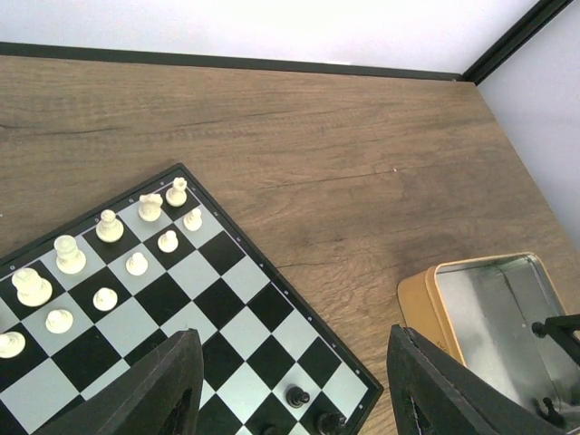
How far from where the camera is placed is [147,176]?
336 millimetres

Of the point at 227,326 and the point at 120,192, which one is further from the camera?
the point at 120,192

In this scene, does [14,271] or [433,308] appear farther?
[433,308]

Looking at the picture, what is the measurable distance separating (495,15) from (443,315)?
0.543 m

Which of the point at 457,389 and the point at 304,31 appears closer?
the point at 457,389

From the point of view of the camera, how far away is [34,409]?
22.1 centimetres

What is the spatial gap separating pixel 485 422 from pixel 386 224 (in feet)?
1.275

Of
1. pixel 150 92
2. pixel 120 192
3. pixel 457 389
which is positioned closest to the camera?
pixel 457 389

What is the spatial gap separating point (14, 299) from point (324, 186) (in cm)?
30.4

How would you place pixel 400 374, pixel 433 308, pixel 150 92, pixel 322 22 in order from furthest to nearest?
1. pixel 322 22
2. pixel 150 92
3. pixel 433 308
4. pixel 400 374

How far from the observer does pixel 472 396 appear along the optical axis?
58 millimetres

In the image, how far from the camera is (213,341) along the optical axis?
280 mm

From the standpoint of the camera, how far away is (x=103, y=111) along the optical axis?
34.8 cm

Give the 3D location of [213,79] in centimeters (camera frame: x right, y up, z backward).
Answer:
(-9.6, 16.8, -42.1)

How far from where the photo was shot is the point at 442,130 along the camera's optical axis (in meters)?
0.564

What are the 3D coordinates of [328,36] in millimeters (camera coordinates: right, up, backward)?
(50, 263, -505)

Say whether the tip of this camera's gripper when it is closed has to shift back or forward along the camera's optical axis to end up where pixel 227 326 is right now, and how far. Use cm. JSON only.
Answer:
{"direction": "forward", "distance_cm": 19.4}

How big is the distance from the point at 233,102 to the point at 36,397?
1.085 ft

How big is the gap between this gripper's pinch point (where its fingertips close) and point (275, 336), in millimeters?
217

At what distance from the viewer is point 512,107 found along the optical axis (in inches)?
26.50

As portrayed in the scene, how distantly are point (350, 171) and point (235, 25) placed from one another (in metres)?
0.229

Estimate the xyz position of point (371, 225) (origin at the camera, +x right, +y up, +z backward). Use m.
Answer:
(0.091, -0.005, -0.419)

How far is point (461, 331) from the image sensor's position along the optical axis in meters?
0.404

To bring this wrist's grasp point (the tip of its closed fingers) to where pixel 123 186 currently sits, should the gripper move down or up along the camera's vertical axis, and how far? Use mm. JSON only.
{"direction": "up", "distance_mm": 66}

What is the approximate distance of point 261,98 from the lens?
0.439 m

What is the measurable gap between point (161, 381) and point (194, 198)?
0.896 ft

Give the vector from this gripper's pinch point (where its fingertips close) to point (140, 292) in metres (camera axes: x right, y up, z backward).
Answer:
(-0.119, -0.021, -0.180)
